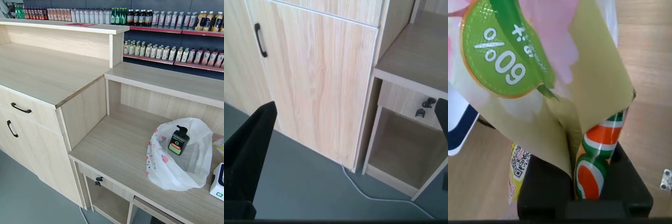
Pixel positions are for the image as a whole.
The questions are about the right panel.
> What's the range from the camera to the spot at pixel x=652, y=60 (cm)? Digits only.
33.5
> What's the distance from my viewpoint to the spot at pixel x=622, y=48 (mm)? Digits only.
361
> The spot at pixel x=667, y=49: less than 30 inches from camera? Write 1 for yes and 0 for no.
1
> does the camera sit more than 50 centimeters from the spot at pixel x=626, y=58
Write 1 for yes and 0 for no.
0
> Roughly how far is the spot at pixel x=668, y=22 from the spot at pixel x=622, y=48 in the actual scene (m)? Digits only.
0.079
